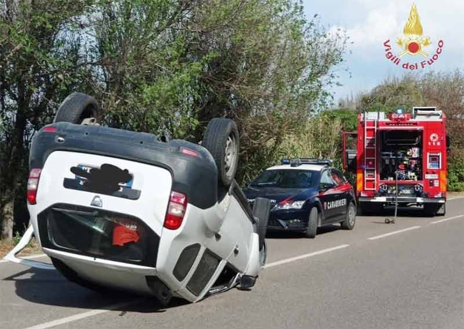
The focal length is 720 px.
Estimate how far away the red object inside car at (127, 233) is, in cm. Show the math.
Edge pixels: (112, 235), (139, 235)
Physical span ≈ 24.1 cm
Span in the image = 139 - 112 = 27 px
Depth = focal length · physical span / span in the image = 720 · 24.1 / 27 = 642.7 cm
